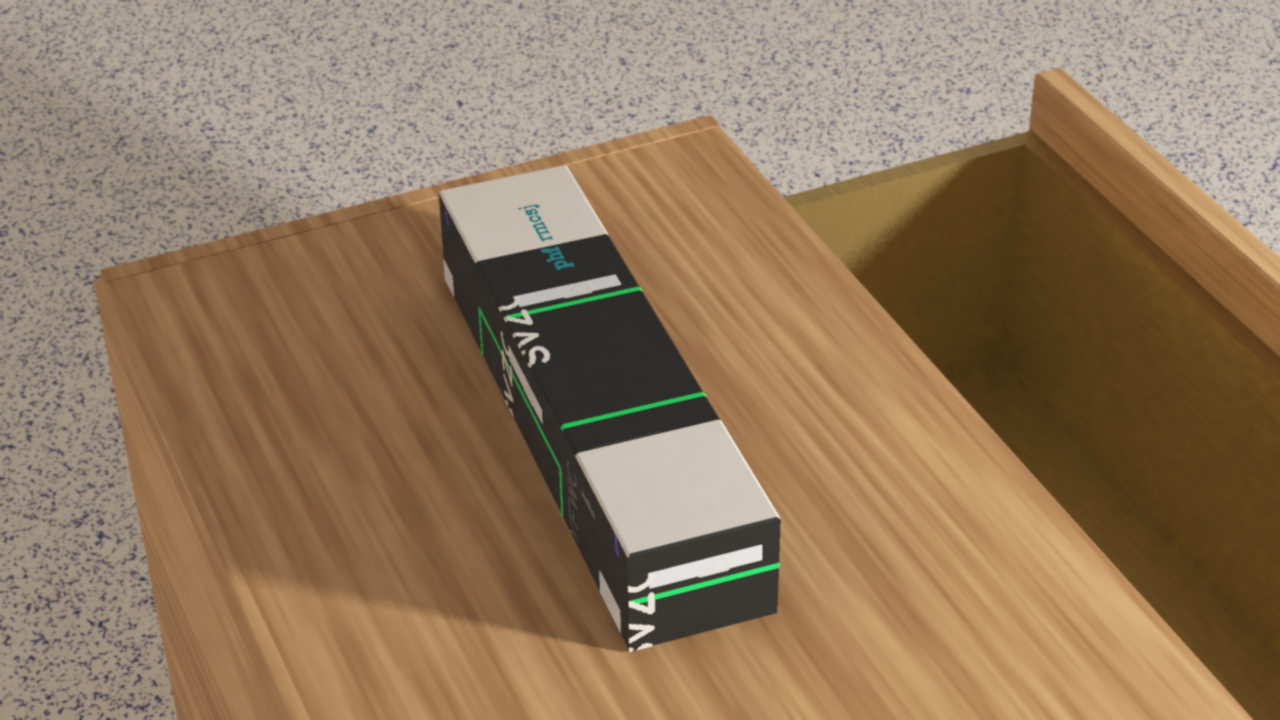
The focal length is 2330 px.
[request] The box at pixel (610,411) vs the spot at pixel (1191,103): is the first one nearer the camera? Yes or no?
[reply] Yes.
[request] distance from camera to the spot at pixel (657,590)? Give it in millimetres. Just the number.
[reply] 647
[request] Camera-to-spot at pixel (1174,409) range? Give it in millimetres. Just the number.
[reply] 879
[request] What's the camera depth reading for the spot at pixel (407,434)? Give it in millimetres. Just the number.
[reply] 736
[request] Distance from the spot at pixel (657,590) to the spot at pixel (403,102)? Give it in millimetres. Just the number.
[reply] 862
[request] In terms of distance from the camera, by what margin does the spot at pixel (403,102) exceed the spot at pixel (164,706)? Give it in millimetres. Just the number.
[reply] 407
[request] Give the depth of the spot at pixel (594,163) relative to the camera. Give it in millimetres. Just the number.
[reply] 857
